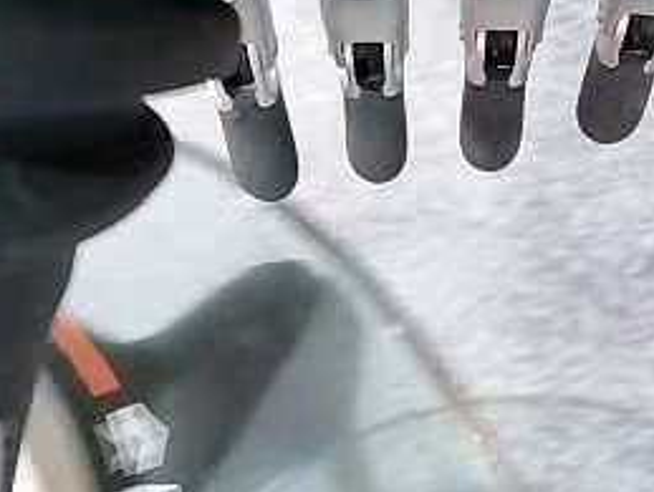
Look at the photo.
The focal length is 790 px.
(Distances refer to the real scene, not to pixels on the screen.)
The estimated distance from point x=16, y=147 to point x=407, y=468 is 659 millimetres.
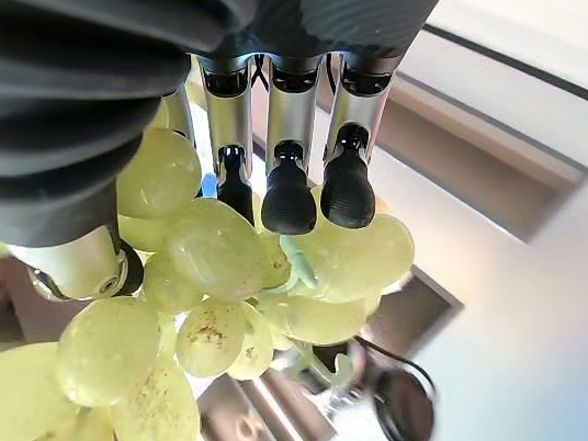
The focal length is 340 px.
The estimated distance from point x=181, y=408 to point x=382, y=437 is 298 millimetres.
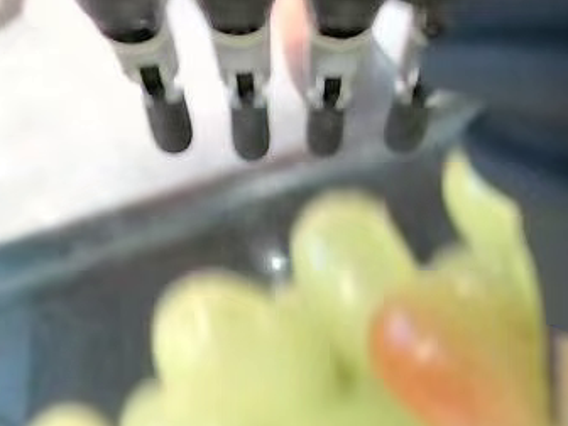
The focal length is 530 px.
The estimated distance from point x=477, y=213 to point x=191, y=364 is 64 millimetres.
